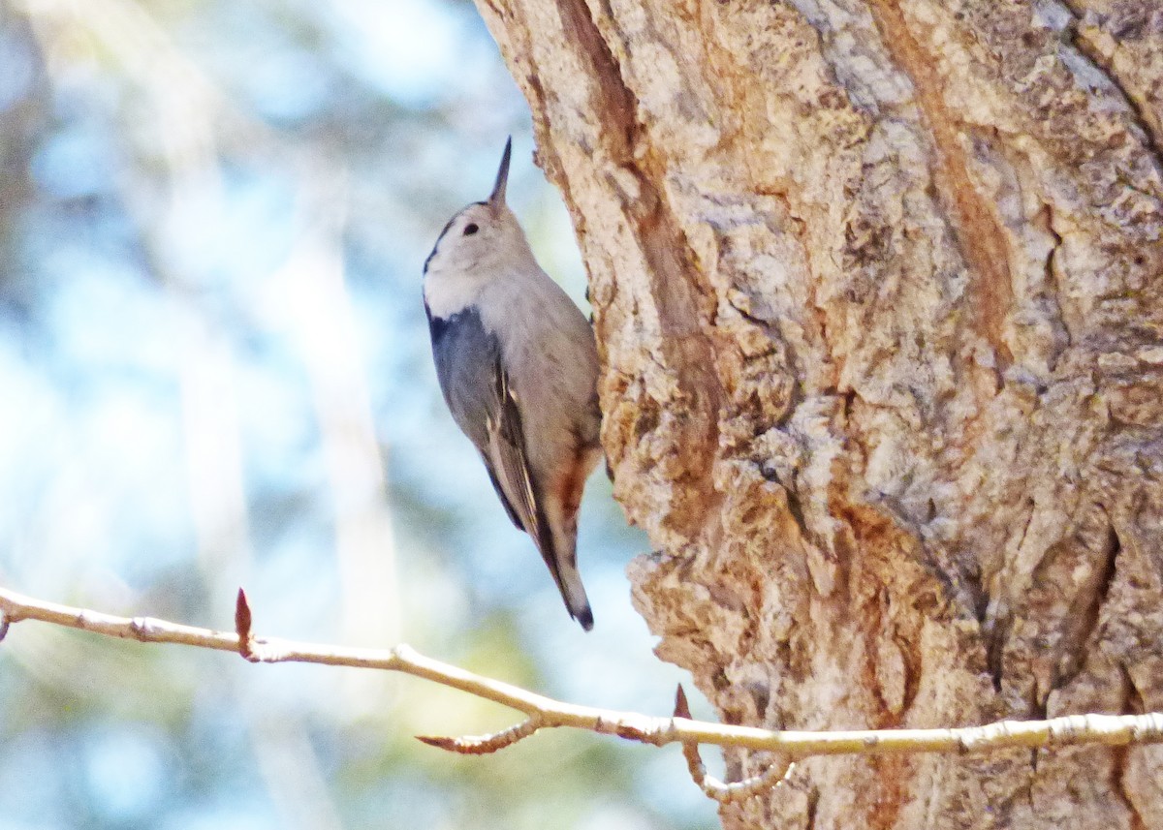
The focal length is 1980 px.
<question>Determine the length of the bird located at (x=518, y=377). Report lengths in centimetres. Tell me briefly.</question>
<answer>Approximately 13.3 cm.</answer>
<question>How wide does the bird located at (x=518, y=377) measure (centimetres)? Tell me briefly.</question>
<answer>Close to 4.1 cm.</answer>
<question>How far does the camera sit from the bird located at (x=518, y=377) (centimetres)? Tell me briefly.</question>
<answer>I'd estimate 52.4 cm.</answer>
